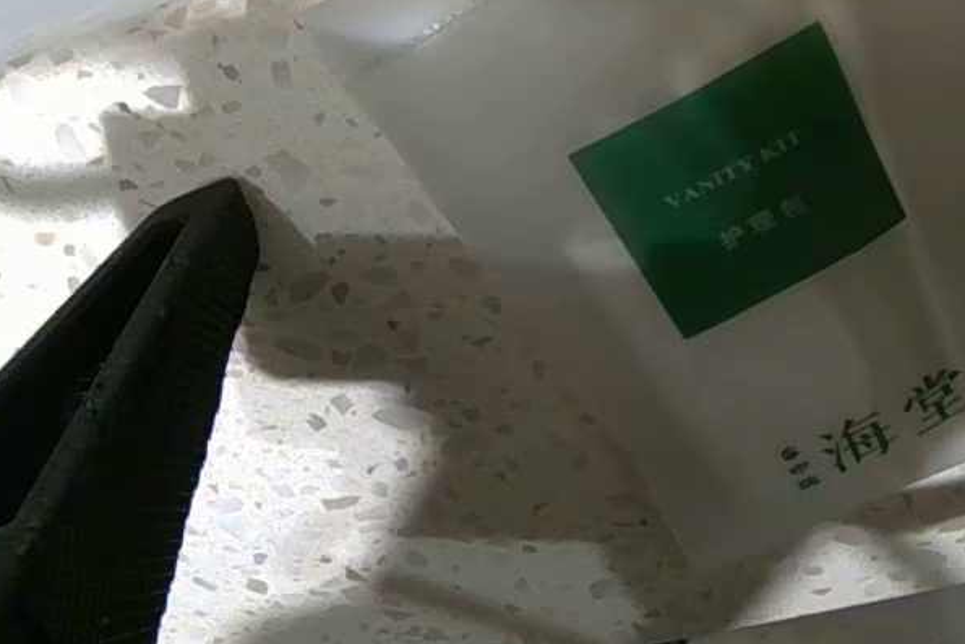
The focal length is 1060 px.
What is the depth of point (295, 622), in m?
0.178
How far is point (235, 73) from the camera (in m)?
0.115
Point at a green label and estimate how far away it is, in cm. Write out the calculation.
Pixel: (737, 180)
Edges: (628, 249), (862, 122)
Apparent size = √((862 - 628)² + (249 - 122)²) = 266 px
Physical size ≈ 3.0 cm
Depth = focal length × physical size / apparent size = 1060 × 3.0 / 266 = 12.0 cm
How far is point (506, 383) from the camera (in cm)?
14.3
